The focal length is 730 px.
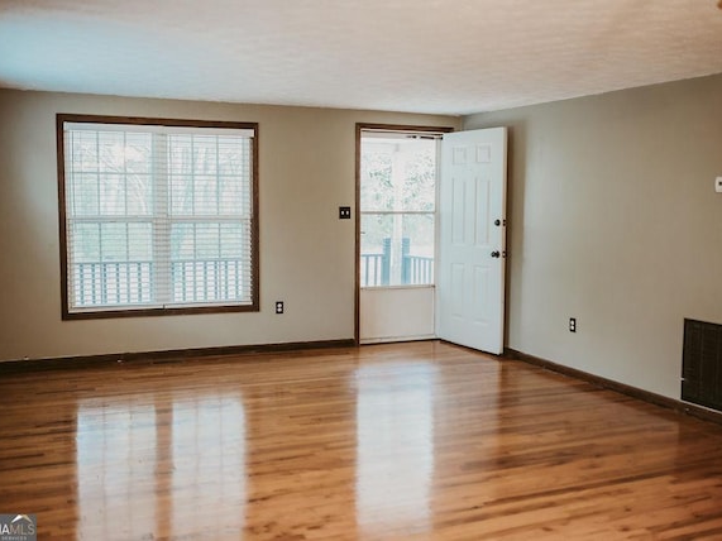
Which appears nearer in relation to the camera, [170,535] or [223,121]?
[170,535]

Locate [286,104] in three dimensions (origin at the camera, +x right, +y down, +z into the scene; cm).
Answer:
(-65, -144, 633)

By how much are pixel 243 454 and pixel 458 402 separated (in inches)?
66.1

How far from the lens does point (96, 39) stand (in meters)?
3.85

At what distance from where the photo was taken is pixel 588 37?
363cm

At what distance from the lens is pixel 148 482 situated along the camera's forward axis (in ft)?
11.6

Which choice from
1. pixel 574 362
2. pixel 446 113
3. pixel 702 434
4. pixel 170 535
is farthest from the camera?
pixel 446 113

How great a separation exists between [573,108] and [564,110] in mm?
106

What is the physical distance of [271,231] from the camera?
256 inches

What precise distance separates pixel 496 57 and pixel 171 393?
3.12 metres

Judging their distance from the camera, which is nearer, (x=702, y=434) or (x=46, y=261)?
(x=702, y=434)

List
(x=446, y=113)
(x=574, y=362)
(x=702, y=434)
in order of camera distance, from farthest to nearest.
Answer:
(x=446, y=113) > (x=574, y=362) > (x=702, y=434)

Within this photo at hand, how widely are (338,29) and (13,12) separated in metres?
1.48

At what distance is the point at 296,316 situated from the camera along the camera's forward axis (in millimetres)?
6667

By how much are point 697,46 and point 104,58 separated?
132 inches

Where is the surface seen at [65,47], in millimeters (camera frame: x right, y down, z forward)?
(-1642, -1239, 4042)

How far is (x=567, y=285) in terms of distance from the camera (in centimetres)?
583

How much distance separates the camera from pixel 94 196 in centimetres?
596

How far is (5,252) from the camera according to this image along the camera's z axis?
5681mm

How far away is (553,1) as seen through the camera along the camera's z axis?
9.93 feet

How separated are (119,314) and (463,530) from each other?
395 centimetres

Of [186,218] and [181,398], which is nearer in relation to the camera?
[181,398]

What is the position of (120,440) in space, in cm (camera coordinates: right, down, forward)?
(-136, 96, 413)
